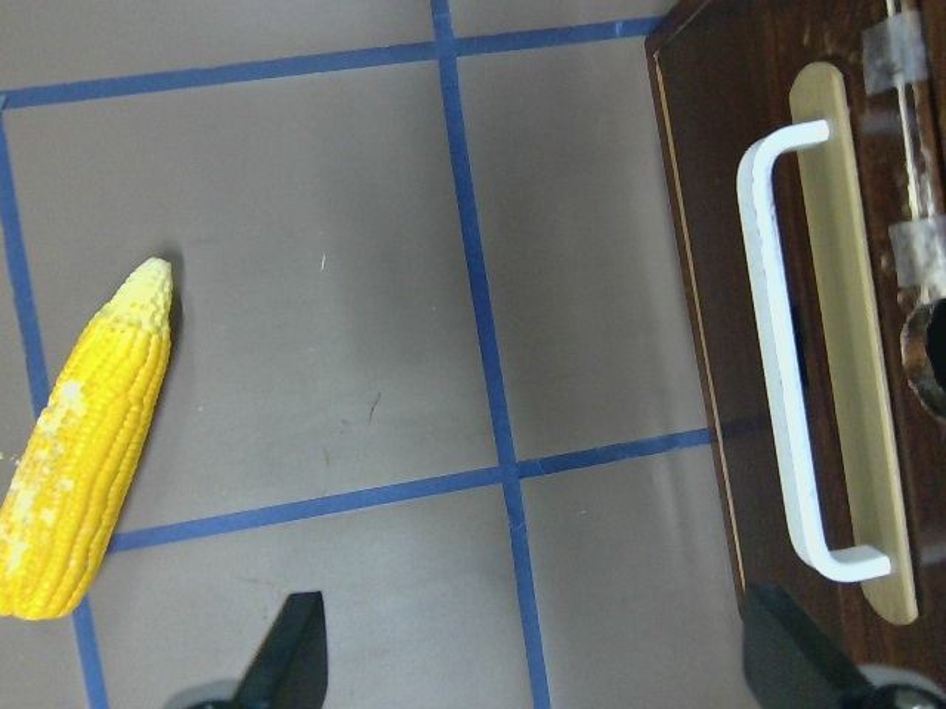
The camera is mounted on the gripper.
Measured horizontally, which is nearer the left border of the photo: the slim handle or the corn?
Answer: The corn
On a mirror-reversed display of this view, which side of the slim handle would the corn show up on, left or right?
Answer: Right
